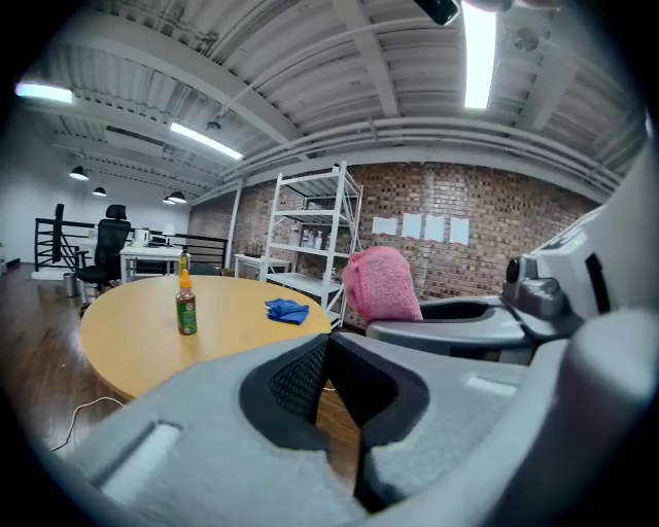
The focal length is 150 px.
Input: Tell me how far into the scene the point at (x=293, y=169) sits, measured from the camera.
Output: 2.7 metres
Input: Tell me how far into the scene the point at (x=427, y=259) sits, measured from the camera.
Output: 1.6 metres
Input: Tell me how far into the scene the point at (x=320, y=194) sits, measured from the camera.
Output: 2.2 metres
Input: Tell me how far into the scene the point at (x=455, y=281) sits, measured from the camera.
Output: 1.5 metres
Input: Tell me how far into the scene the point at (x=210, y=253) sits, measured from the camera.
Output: 3.7 metres
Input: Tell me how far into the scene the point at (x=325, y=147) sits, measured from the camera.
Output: 2.0 metres
